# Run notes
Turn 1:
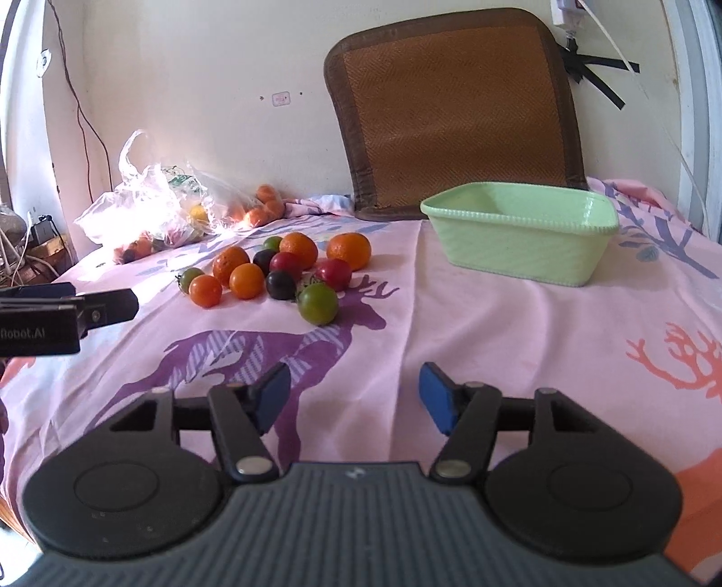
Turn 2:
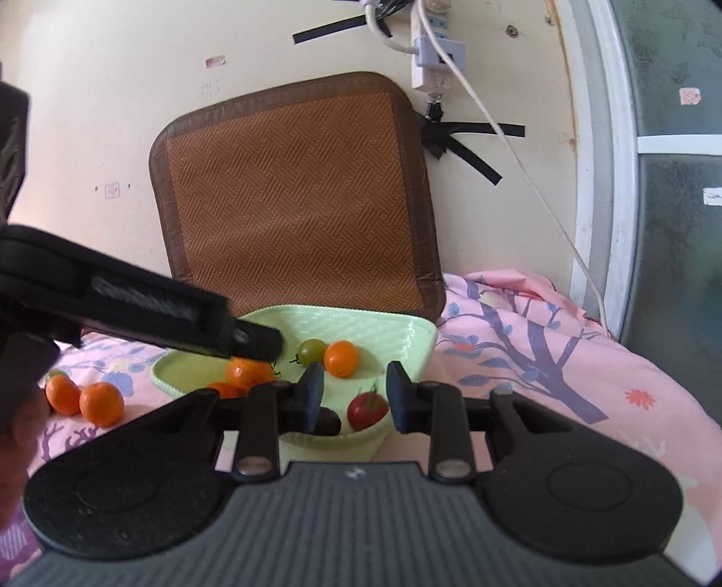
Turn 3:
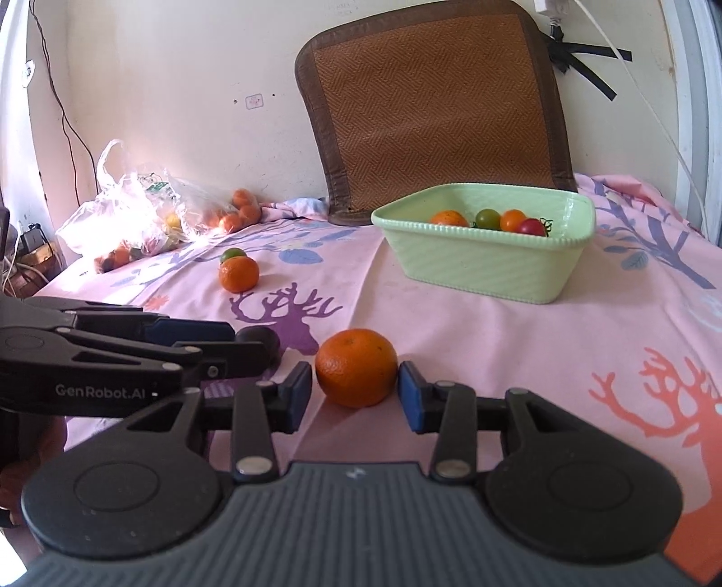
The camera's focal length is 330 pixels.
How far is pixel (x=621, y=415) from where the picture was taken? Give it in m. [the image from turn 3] 0.116m
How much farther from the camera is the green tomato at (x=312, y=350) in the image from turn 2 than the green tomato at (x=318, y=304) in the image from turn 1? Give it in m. 0.069m
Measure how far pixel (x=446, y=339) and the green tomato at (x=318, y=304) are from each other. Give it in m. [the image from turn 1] 0.085m
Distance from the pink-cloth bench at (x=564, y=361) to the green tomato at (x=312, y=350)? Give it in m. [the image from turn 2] 0.242m
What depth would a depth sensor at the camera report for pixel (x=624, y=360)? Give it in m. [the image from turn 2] 0.247m
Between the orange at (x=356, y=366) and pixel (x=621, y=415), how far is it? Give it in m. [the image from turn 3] 0.133m
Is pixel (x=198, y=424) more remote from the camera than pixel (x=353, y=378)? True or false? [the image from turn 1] false
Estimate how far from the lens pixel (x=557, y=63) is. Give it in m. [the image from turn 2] 0.376m
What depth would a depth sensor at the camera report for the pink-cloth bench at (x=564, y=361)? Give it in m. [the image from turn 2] 0.275m
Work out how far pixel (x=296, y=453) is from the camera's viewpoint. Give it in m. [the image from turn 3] 0.134m
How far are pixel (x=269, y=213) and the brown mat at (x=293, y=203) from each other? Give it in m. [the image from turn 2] 0.035m
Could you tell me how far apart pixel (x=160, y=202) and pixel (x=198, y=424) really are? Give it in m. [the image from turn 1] 0.533m
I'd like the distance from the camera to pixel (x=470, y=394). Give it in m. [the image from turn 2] 0.247m
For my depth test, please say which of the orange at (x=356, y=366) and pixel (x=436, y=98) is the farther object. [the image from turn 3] pixel (x=436, y=98)
